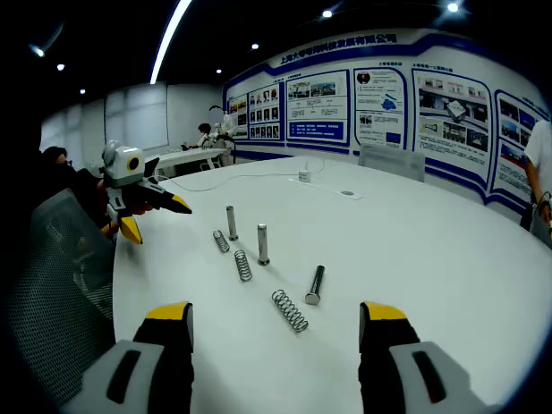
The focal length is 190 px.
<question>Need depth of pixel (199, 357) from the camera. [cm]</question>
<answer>approx. 12 centimeters</answer>
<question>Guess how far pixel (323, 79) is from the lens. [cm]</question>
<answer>approx. 214 centimeters</answer>
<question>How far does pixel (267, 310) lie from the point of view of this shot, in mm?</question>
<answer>approx. 177 millimeters</answer>
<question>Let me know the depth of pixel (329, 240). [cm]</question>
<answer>approx. 30 centimeters</answer>
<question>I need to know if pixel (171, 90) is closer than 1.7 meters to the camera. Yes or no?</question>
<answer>no</answer>
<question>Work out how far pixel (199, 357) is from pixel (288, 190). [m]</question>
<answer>approx. 0.50 meters</answer>
